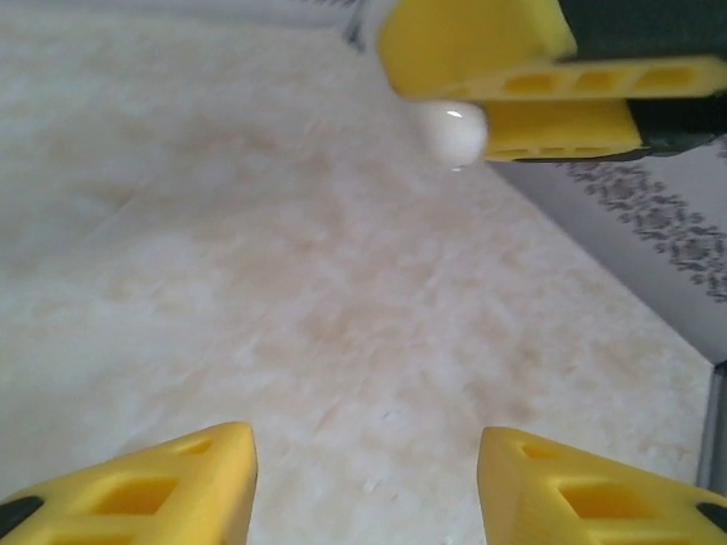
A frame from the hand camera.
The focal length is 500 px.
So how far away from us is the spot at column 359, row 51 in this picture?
Roughly 769 millimeters

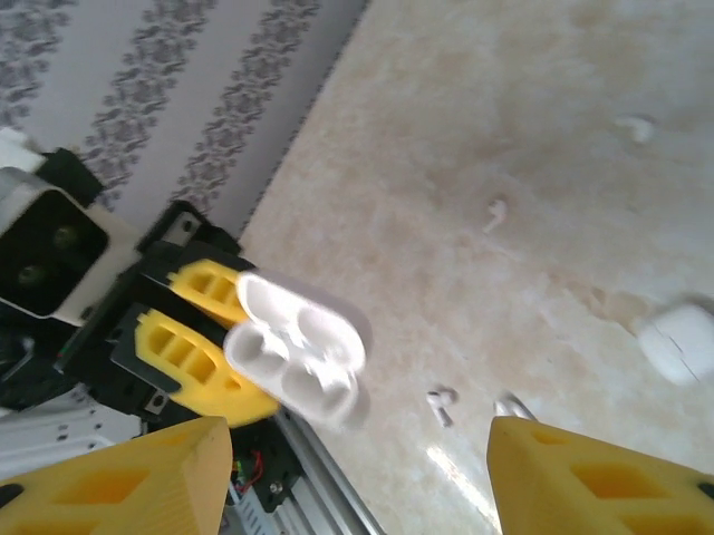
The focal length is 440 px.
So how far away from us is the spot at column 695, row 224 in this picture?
Roughly 303 millimeters

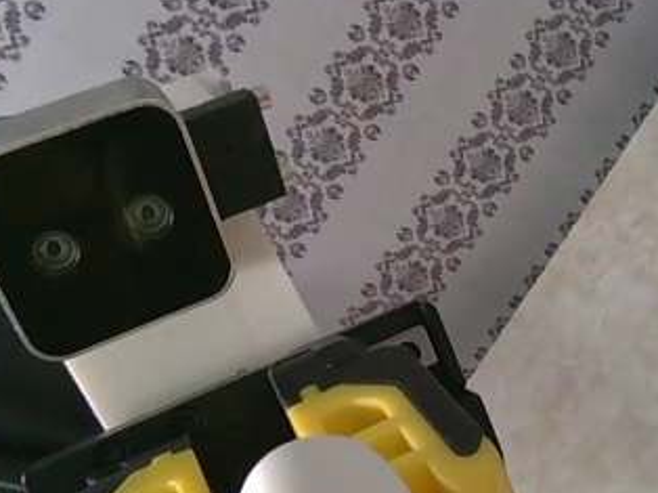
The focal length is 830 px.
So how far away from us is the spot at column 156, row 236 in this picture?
Roughly 157 millimeters

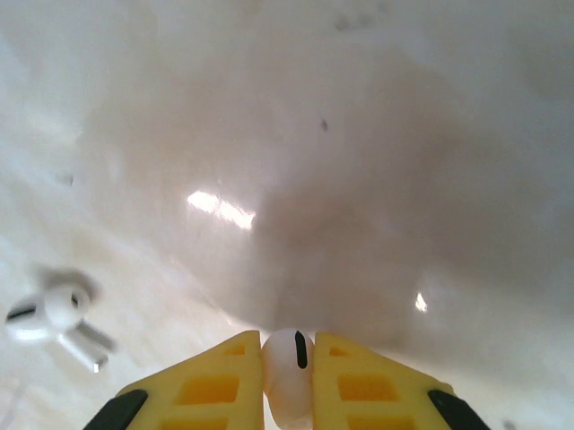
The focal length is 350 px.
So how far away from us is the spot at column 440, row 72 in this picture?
Roughly 67 millimeters

